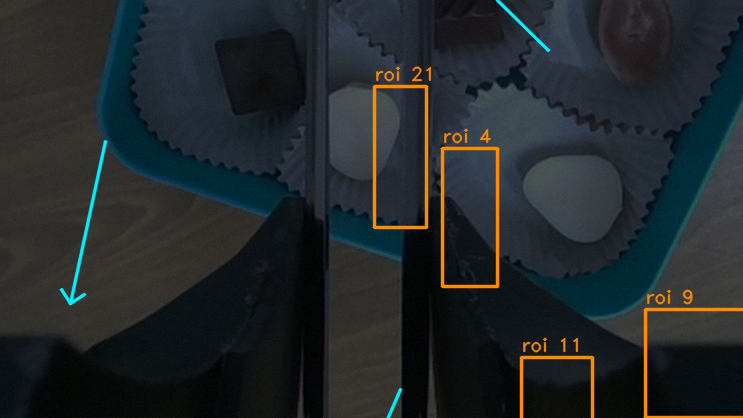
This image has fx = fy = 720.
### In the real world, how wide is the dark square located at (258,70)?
2.8 cm.

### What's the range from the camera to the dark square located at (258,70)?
24.9 cm.

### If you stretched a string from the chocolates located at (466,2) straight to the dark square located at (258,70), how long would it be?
7.5 cm.

